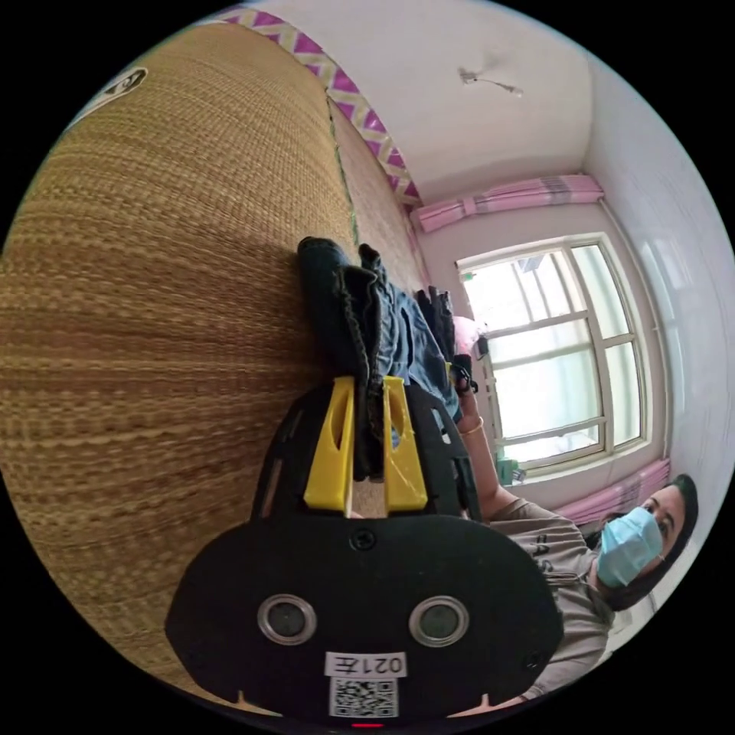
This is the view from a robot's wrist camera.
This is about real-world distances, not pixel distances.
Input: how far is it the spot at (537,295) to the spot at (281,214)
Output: 211 cm.
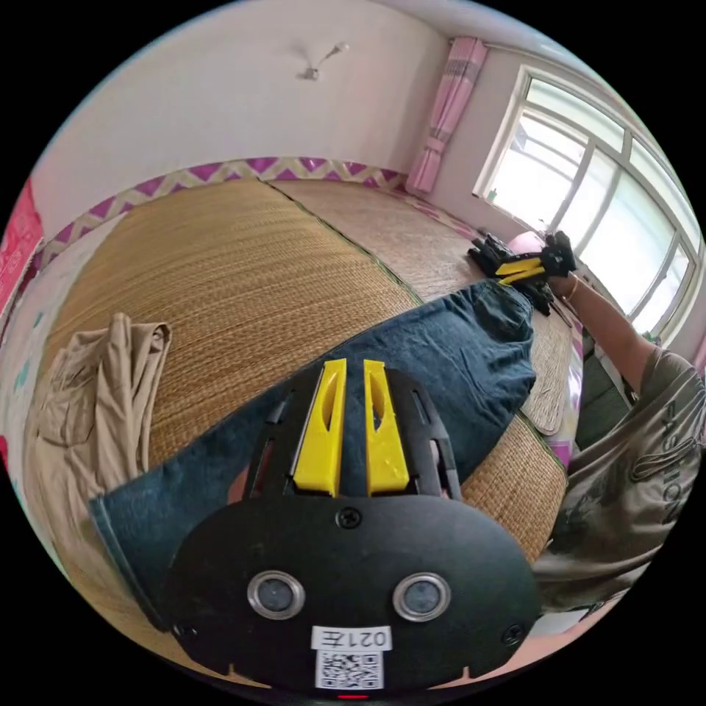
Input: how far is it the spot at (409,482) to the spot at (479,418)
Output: 26 cm.
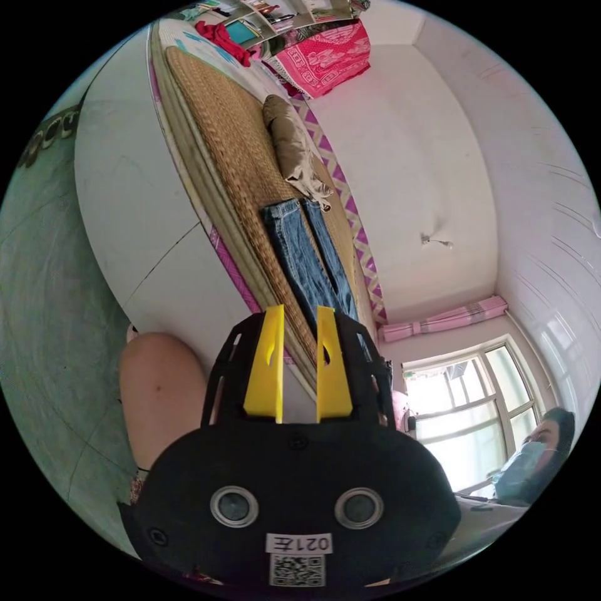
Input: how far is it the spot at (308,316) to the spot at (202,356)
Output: 23 cm.
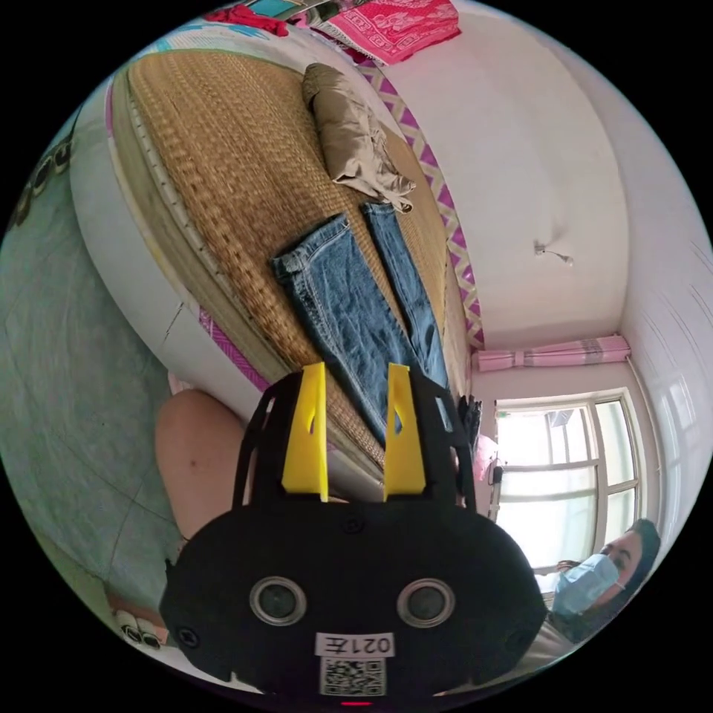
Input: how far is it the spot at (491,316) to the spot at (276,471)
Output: 241 cm.
